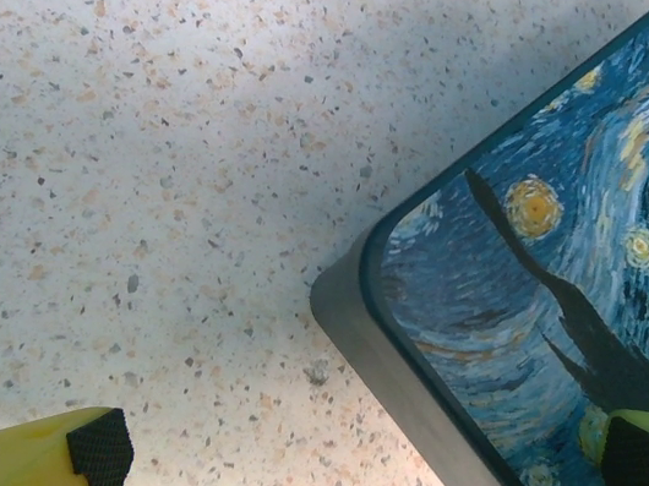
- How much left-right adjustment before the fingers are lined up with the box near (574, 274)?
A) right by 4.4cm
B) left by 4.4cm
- A
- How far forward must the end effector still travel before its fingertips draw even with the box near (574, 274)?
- 1.9cm
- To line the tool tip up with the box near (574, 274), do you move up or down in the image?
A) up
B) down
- A
